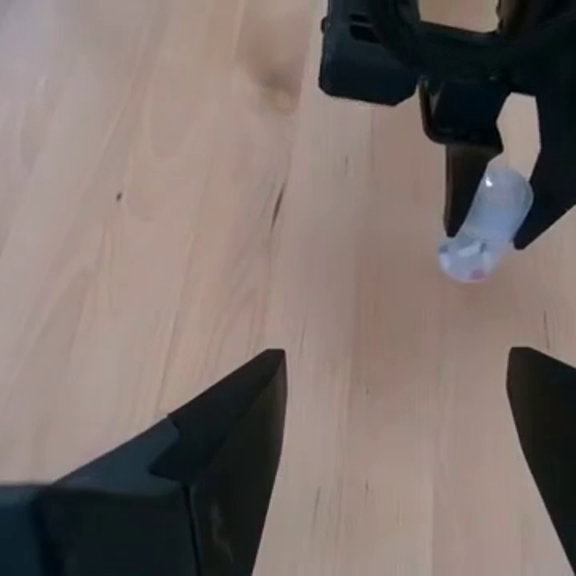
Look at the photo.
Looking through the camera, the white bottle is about 0.262 m away.
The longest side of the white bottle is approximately 0.063 m.
